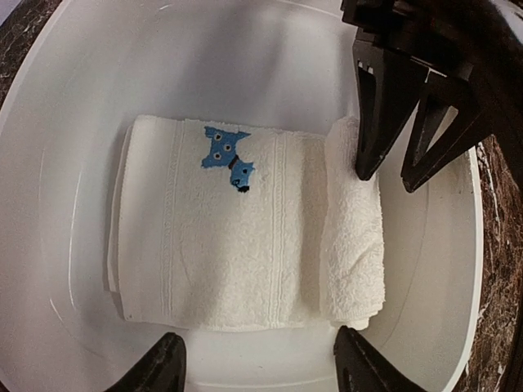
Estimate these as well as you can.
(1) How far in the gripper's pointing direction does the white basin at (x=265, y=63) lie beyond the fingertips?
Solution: The white basin at (x=265, y=63): 18.9 centimetres.
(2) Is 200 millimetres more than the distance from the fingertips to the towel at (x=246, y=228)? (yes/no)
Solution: Yes
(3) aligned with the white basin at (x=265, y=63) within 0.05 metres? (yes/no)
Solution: No
